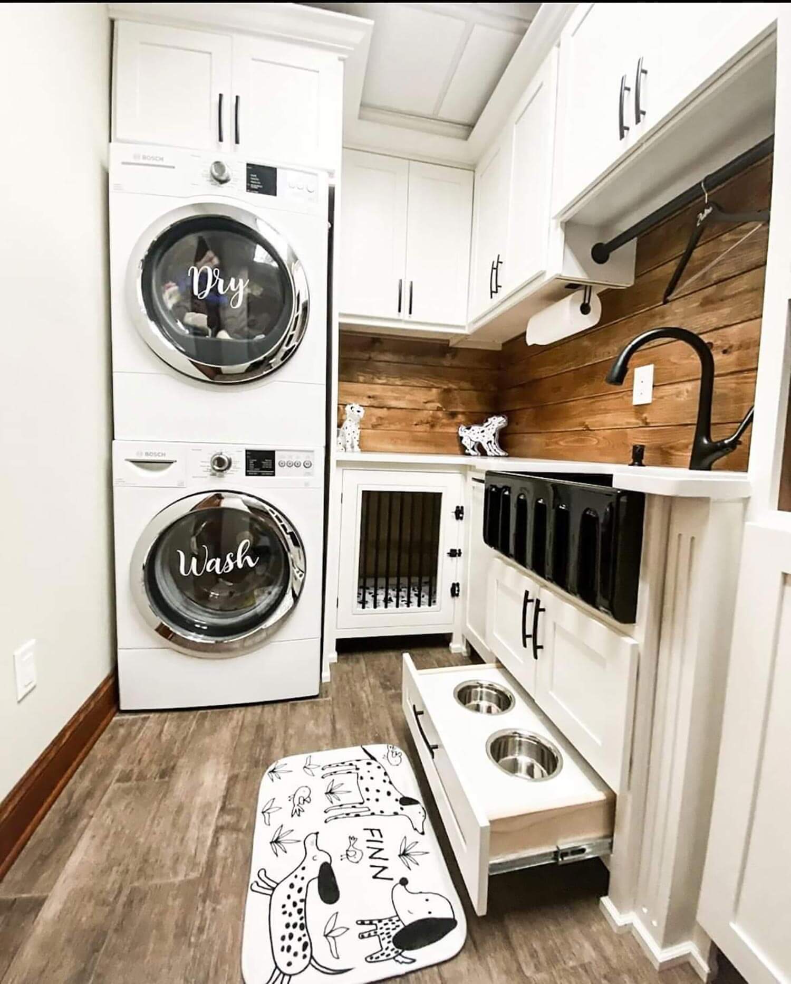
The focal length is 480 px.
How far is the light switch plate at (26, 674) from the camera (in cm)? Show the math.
Edge pixels: (23, 643), (26, 697)
Actual size ≈ 13.4 cm
Apparent size = √((26 - 23)² + (697 - 643)²) = 54 px
Depth = focal length · actual size / apparent size = 480 · 13.4 / 54 = 119.1 cm
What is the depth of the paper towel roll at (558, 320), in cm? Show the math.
Edge pixels: (525, 339), (601, 301)
Actual size ≈ 30.4 cm
Apparent size = √((601 - 525)² + (339 - 301)²) = 85 px
Depth = focal length · actual size / apparent size = 480 · 30.4 / 85 = 171.7 cm
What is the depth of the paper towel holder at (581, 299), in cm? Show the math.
Edge pixels: (585, 285), (585, 318)
Actual size ≈ 11.4 cm
Apparent size = 318 - 285 = 33 px
Depth = focal length · actual size / apparent size = 480 · 11.4 / 33 = 165.8 cm
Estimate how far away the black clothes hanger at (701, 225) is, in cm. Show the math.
Edge pixels: (706, 191), (662, 304)
Actual size ≈ 28.7 cm
Apparent size = √((706 - 662)² + (304 - 191)²) = 121 px
Depth = focal length · actual size / apparent size = 480 · 28.7 / 121 = 113.9 cm
